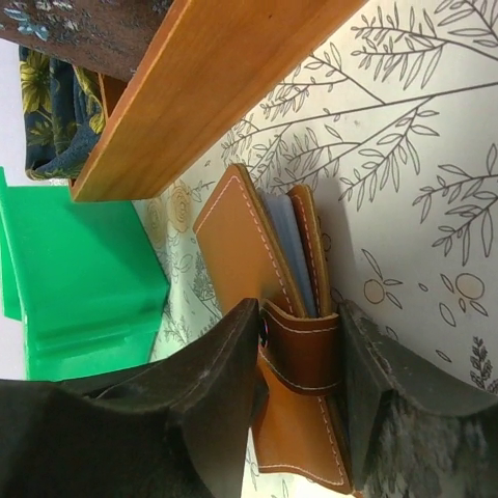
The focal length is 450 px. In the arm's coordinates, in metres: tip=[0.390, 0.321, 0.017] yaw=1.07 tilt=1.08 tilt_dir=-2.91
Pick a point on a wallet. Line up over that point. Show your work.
Wallet: at (258, 232)
Going straight down, the gripper lands at: (298, 309)
Offset right in the picture ≈ -0.005 m
Offset up in the picture ≈ 0.026 m
Picture right, in the arm's axes = (cos(yaw), sin(yaw)) = (cos(1.07), sin(1.07)) = (0.480, 0.877)
Picture up, in the arm's axes = (-sin(yaw), cos(yaw)) = (-0.877, 0.480)
Move = offset right · picture right + offset up · picture up = -0.005 · (0.480, 0.877) + 0.026 · (-0.877, 0.480) = (-0.025, 0.008) m
Goal = tip + move = (0.390, 0.321) + (-0.025, 0.008) = (0.365, 0.329) m
Length of the move = √((-0.025)² + 0.008²) = 0.026 m
Lined up before the move (within 0.02 m)? 0.026 ≥ 0.02, so no
